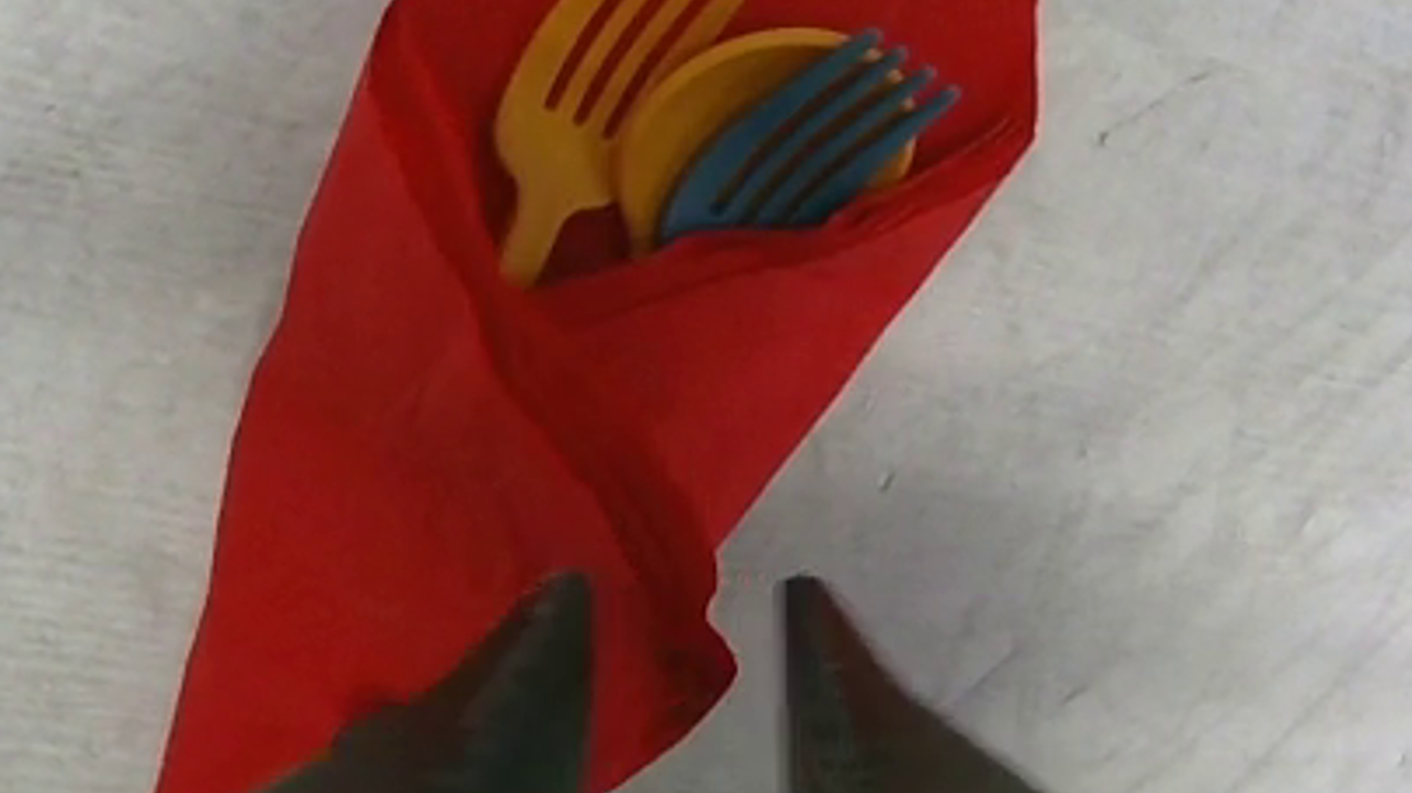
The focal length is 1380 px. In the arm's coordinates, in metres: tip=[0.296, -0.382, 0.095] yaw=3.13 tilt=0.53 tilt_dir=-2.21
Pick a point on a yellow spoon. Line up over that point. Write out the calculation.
Yellow spoon: at (711, 92)
Going straight down, the gripper lands at: (613, 453)
Offset right in the picture ≈ 0.023 m
Offset up in the picture ≈ 0.039 m
Picture right, in the arm's axes = (cos(yaw), sin(yaw)) = (cos(3.13), sin(3.13)) = (-1.000, 0.012)
Picture up, in the arm's axes = (-sin(yaw), cos(yaw)) = (-0.012, -1.000)
Move = offset right * picture right + offset up * picture up = 0.023 * (-1.000, 0.012) + 0.039 * (-0.012, -1.000) = (-0.023, -0.039) m
Goal = tip + move = (0.296, -0.382) + (-0.023, -0.039) = (0.273, -0.421) m
Length of the move = sqrt((-0.023)^2 + (-0.039)^2) = 0.045 m
Lined up already (within 0.02 m)? 0.045 >= 0.02, so no
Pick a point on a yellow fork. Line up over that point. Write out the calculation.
Yellow fork: at (553, 131)
Going straight down, the gripper lands at: (613, 453)
Offset right in the picture ≈ 0.001 m
Offset up in the picture ≈ 0.035 m
Picture right, in the arm's axes = (cos(yaw), sin(yaw)) = (cos(3.13), sin(3.13)) = (-1.000, 0.012)
Picture up, in the arm's axes = (-sin(yaw), cos(yaw)) = (-0.012, -1.000)
Move = offset right * picture right + offset up * picture up = 0.001 * (-1.000, 0.012) + 0.035 * (-0.012, -1.000) = (-0.001, -0.035) m
Goal = tip + move = (0.296, -0.382) + (-0.001, -0.035) = (0.295, -0.417) m
Length of the move = sqrt((-0.001)^2 + (-0.035)^2) = 0.035 m
Lined up already (within 0.02 m)? 0.035 >= 0.02, so no
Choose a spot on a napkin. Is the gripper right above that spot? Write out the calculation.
Napkin: at (459, 434)
Going straight down, the gripper lands at: (613, 453)
Offset right in the picture ≈ -0.018 m
Offset up in the picture ≈ -0.002 m
Picture right, in the arm's axes = (cos(yaw), sin(yaw)) = (cos(3.13), sin(3.13)) = (-1.000, 0.012)
Picture up, in the arm's axes = (-sin(yaw), cos(yaw)) = (-0.012, -1.000)
Move = offset right * picture right + offset up * picture up = -0.018 * (-1.000, 0.012) + (-0.002) * (-0.012, -1.000) = (0.018, 0.002) m
Goal = tip + move = (0.296, -0.382) + (0.018, 0.002) = (0.314, -0.380) m
Length of the move = sqrt(0.018^2 + 0.002^2) = 0.018 m
Lined up (within 0.02 m)? 0.018 < 0.02, so yes
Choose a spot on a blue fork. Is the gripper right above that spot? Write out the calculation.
Blue fork: at (788, 165)
Going straight down, the gripper lands at: (613, 453)
Offset right in the picture ≈ 0.034 m
Offset up in the picture ≈ 0.028 m
Picture right, in the arm's axes = (cos(yaw), sin(yaw)) = (cos(3.13), sin(3.13)) = (-1.000, 0.012)
Picture up, in the arm's axes = (-sin(yaw), cos(yaw)) = (-0.012, -1.000)
Move = offset right * picture right + offset up * picture up = 0.034 * (-1.000, 0.012) + 0.028 * (-0.012, -1.000) = (-0.034, -0.028) m
Goal = tip + move = (0.296, -0.382) + (-0.034, -0.028) = (0.262, -0.410) m
Length of the move = sqrt((-0.034)^2 + (-0.028)^2) = 0.044 m
Lined up (within 0.02 m)? 0.044 >= 0.02, so no
